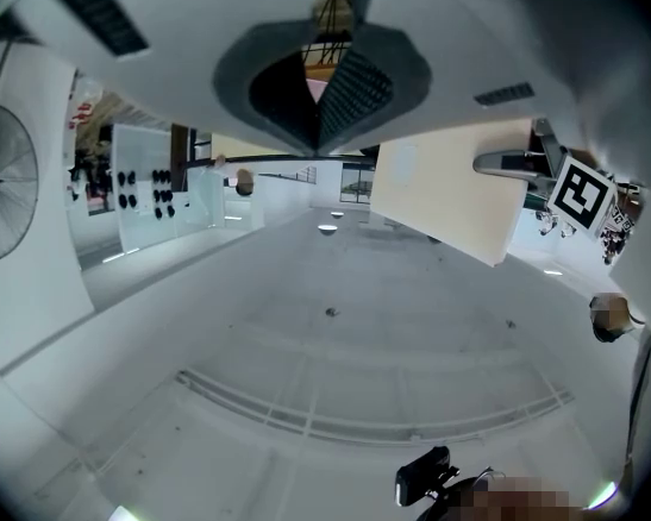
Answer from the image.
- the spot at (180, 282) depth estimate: 1.8 m
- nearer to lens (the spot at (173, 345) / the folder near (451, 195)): The folder near (451, 195)
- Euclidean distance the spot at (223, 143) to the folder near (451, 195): 1.8 m
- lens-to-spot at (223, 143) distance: 1.3 m
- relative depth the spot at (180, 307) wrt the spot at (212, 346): -0.6 m
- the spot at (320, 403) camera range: 1.9 m
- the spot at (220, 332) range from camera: 2.6 m
